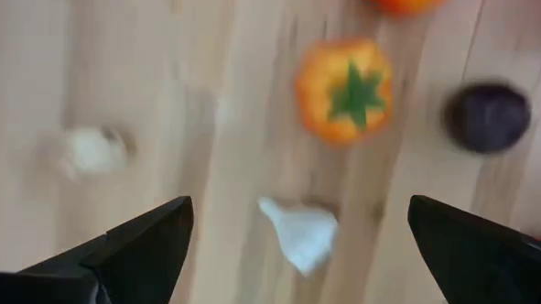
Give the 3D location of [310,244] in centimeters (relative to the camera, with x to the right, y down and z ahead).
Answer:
(3.7, 8.5, 27.0)

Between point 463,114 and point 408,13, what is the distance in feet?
0.309

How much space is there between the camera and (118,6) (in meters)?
0.249

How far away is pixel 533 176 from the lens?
292 mm

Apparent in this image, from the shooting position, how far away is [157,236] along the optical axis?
81 mm

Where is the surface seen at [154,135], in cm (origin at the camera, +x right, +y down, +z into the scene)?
(-10.4, -1.5, 26.6)

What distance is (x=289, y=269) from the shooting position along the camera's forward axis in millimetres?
296

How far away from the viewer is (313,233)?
270mm

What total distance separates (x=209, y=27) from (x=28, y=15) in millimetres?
146

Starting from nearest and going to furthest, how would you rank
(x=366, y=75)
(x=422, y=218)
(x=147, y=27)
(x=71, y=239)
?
1. (x=422, y=218)
2. (x=366, y=75)
3. (x=147, y=27)
4. (x=71, y=239)

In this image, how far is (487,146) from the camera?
0.242 m

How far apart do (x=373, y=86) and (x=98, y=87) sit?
0.741 ft

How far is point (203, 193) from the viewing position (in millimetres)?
276

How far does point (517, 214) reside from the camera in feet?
0.979

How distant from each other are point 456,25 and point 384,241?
214 mm

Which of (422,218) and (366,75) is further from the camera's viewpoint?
(366,75)

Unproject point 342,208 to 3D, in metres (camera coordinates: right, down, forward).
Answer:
(0.070, 0.055, 0.287)

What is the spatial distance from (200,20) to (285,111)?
0.105 metres

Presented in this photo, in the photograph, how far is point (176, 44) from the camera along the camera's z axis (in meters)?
0.255

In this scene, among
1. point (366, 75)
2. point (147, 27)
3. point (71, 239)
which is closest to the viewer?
point (366, 75)

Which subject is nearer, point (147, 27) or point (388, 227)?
point (147, 27)

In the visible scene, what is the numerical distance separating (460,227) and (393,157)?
0.698 ft

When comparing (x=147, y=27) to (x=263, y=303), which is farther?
(x=263, y=303)
